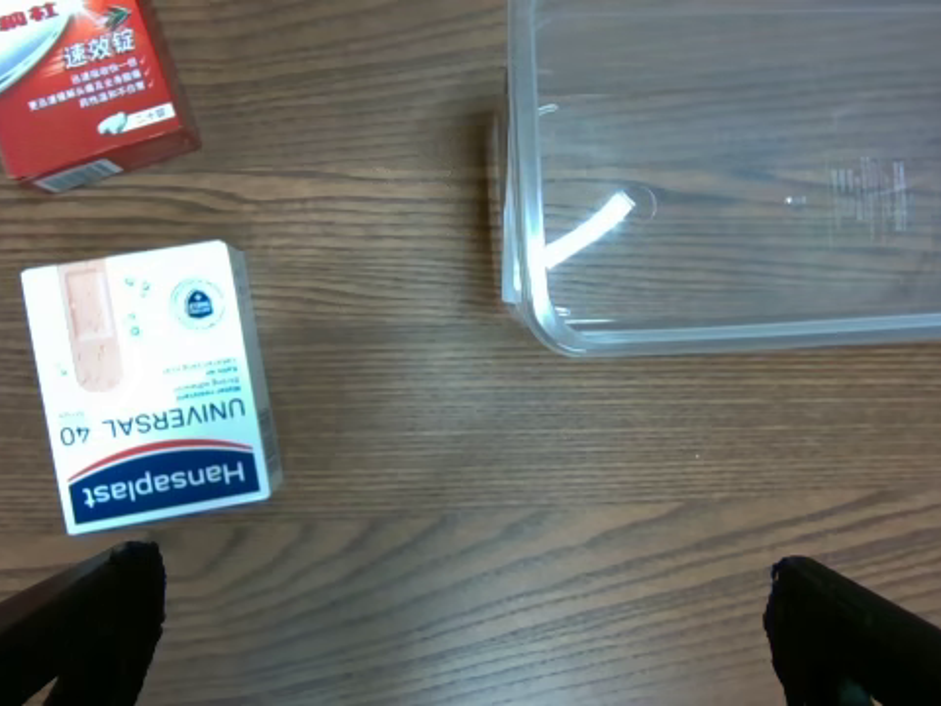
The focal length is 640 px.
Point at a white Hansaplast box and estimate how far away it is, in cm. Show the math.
Location: (140, 316)
Endpoints: (131, 256), (175, 515)
Apparent span = sqrt((175 - 131)**2 + (515 - 256)**2) = 263 px
Physical span ~ 10.5 cm
Depth = focal length * physical span / apparent span = 640 * 10.5 / 263 = 25.6 cm
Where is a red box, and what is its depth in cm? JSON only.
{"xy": [65, 57], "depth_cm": 25.3}
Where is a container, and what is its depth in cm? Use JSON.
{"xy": [777, 193], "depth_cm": 31.6}
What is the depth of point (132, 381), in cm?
25.2
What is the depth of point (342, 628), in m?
0.297
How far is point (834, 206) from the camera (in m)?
0.319
